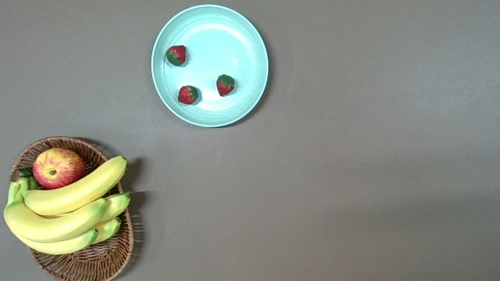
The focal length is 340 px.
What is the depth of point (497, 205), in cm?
61.4
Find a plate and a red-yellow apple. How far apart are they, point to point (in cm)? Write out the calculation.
Plate: at (223, 43), depth ~ 57.2 cm
Red-yellow apple: at (58, 168), depth ~ 54.7 cm
Difference in the image plane ~ 34.3 cm
Depth difference = 57.2 - 54.7 = 2.5 cm
Straight-line distance = sqrt(difference in the image plane**2 + depth difference**2) = sqrt(34.3**2 + 2.5**2) = 34.4 cm
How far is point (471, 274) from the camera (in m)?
0.637
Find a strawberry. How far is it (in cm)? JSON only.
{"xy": [226, 82], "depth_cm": 55.9}
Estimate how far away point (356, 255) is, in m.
0.635
